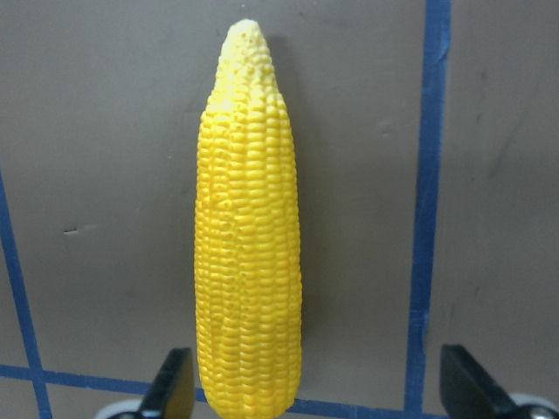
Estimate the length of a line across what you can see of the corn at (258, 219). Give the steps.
Physical size: about 4.5 cm
Endpoints: (196, 219), (298, 219)
Size in pixels = 298 - 196 = 102 px
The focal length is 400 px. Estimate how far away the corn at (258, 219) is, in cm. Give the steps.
Distance = focal length * physical size / size in pixels = 400 * 4.5 / 102 = 17.6 cm
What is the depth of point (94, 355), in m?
0.253
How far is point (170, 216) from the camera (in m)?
0.219
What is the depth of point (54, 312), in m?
0.250
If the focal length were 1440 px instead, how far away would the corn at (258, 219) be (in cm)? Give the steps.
Distance = focal length * physical size / size in pixels = 1440 * 4.5 / 102 = 63.5 cm
